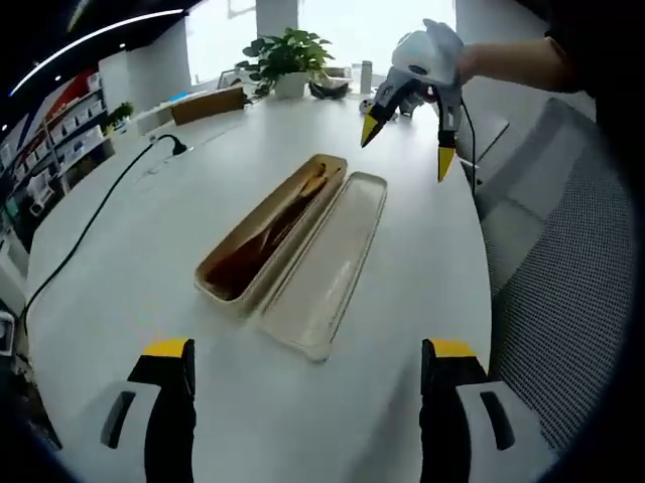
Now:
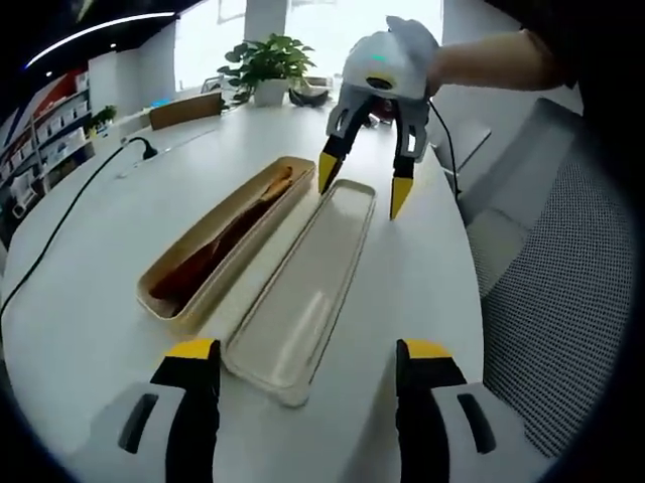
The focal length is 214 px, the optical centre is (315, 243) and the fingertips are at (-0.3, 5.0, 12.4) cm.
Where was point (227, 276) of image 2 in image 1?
[277, 263]
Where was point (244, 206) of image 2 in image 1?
[285, 201]
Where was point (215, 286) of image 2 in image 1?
[267, 274]
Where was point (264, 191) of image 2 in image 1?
[302, 187]
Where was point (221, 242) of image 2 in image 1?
[270, 232]
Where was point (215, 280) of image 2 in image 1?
[268, 269]
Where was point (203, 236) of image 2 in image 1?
[252, 229]
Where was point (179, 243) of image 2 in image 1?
[234, 232]
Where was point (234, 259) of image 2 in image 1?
[283, 250]
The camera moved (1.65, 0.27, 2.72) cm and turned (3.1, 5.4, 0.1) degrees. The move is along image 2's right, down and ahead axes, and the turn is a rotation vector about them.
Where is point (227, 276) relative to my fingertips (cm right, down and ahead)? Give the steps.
Match in image 1: (277, 263)
Lens distortion: too large to triangulate
Depth by eye ≈ 14.7 cm
Right of the camera ≈ -6.5 cm
Down from the camera ≈ 2.4 cm
From the fingertips = (right, down, depth) − fingertips = (-6.5, 2.4, 14.7) − (-0.3, 5.0, 12.4) = (-6.2, -2.6, 2.3) cm
Between the fingers? no
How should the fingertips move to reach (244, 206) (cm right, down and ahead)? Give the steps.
Match in image 1: (285, 201)
Lens distortion: too large to triangulate
Depth by eye ≈ 20.4 cm
Right of the camera ≈ -7.1 cm
Down from the camera ≈ -3.7 cm
From the fingertips = (right, down, depth) − fingertips = (-7.1, -3.7, 20.4) − (-0.3, 5.0, 12.4) = (-6.8, -8.7, 8.0) cm
Between the fingers? no
